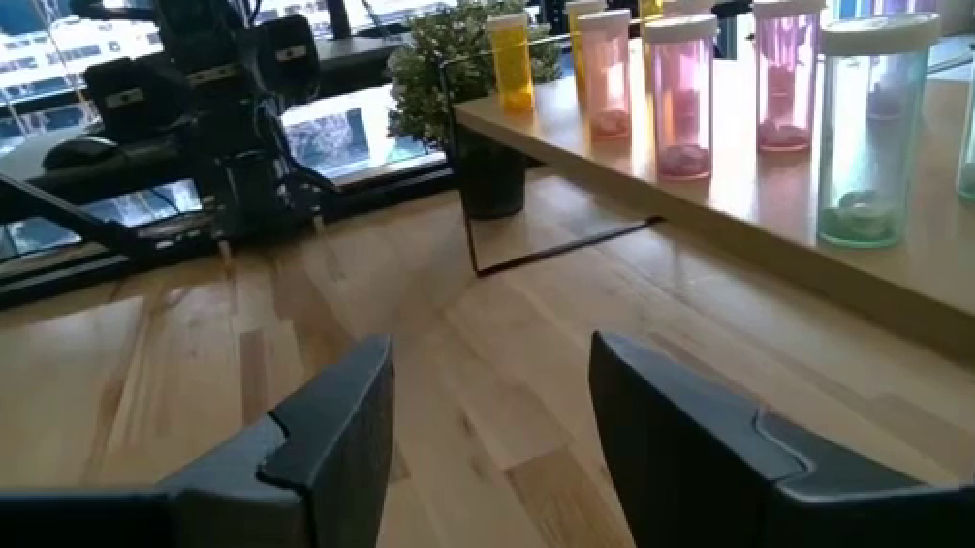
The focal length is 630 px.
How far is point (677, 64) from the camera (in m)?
0.242
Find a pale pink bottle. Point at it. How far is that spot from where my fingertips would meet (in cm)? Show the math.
Where the fingertips would meet: pixel (504, 355), depth ≈ 10.9 cm
Pale pink bottle: pixel (677, 37), depth ≈ 23.7 cm
Ahead = object depth - fingertip depth = 23.7 - 10.9 = 12.8 cm
Right of the fingertips ≈ 7.8 cm
Down from the fingertips ≈ -9.8 cm
Straight-line distance = sqrt(ahead^2 + right^2 + down^2) = sqrt(12.8^2 + 7.8^2 + (-9.8)^2) = 17.9 cm
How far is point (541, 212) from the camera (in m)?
0.660
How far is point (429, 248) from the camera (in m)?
0.619
